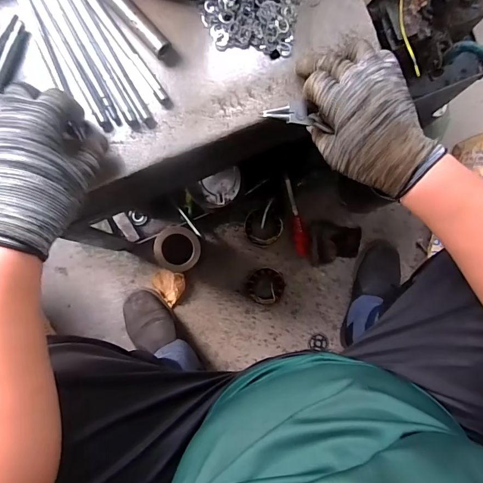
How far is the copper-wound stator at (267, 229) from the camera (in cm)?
81.9
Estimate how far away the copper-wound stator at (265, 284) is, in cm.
82.4
